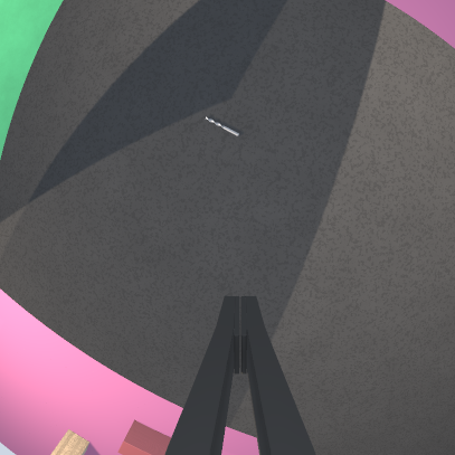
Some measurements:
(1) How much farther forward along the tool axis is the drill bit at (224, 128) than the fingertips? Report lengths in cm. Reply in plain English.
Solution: Measured along the approach axis, the fingertips are short of the drill bit at (224, 128) by 30.4 cm.
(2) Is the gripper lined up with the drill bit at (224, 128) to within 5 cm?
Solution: no
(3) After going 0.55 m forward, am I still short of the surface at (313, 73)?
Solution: no
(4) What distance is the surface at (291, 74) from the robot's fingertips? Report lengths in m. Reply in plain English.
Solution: The distance separating the surface at (291, 74) from the fingertips is 0.361 m.
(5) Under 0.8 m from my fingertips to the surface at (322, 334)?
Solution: yes
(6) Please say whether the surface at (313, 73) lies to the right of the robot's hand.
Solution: yes
